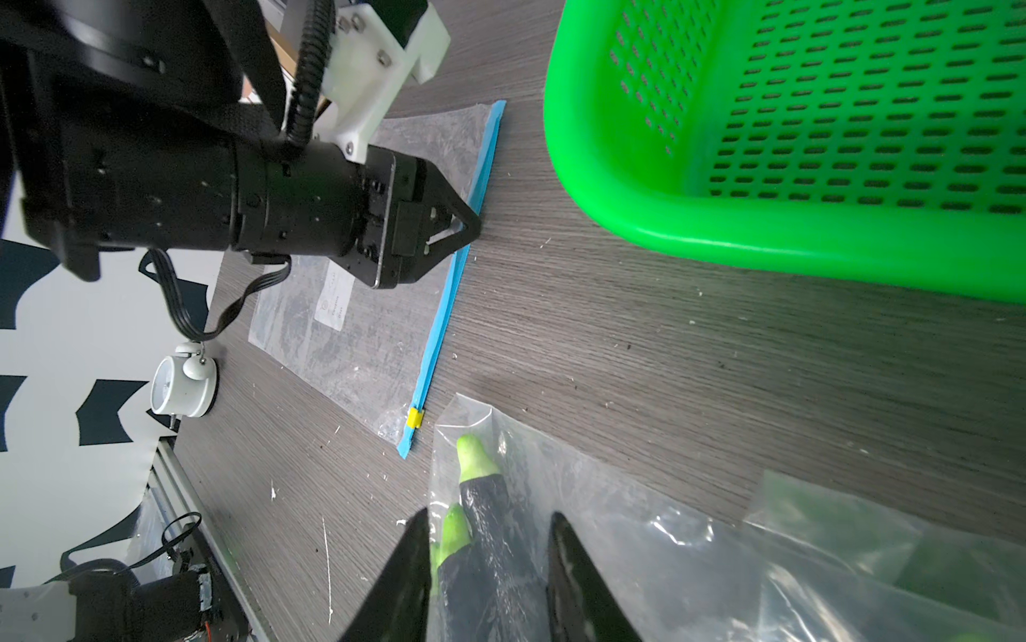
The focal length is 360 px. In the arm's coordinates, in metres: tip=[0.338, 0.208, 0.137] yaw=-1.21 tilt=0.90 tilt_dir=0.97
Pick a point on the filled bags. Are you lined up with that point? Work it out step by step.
Filled bags: at (611, 528)
Going straight down, the gripper lands at: (496, 529)
Gap right in the picture ≈ -0.010 m (measured parallel to the ground, though from here the point appears right of the landing spot)
Gap up in the picture ≈ -0.025 m
Picture right, in the arm's axes = (cos(yaw), sin(yaw)) = (cos(-1.21), sin(-1.21)) = (0.353, -0.936)
Picture up, in the arm's axes = (-sin(yaw), cos(yaw)) = (0.936, 0.353)
Move = gap right × picture right + gap up × picture up = -0.010 × (0.353, -0.936) + (-0.025) × (0.936, 0.353) = (-0.027, 0.001) m
New position = tip + move = (0.338, 0.208) + (-0.027, 0.001) = (0.311, 0.209) m
Length of the move = √((-0.027)² + 0.001²) = 0.027 m
Lined up (within 0.02 m)? 0.027 ≥ 0.02, so no
